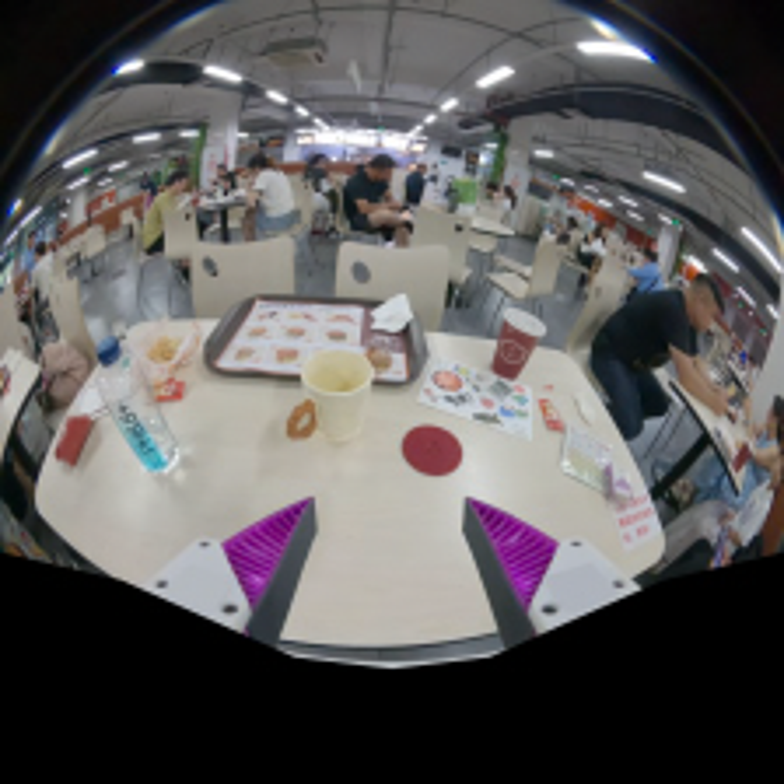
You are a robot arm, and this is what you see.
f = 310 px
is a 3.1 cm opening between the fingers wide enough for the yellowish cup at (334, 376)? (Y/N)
N

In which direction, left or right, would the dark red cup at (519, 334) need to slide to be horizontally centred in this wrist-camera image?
left

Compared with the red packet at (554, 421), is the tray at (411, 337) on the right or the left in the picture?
left

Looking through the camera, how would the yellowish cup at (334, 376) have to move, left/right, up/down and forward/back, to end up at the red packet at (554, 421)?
right 38.7 cm, down 7.9 cm and forward 8.9 cm

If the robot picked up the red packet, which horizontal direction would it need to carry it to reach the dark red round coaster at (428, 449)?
left

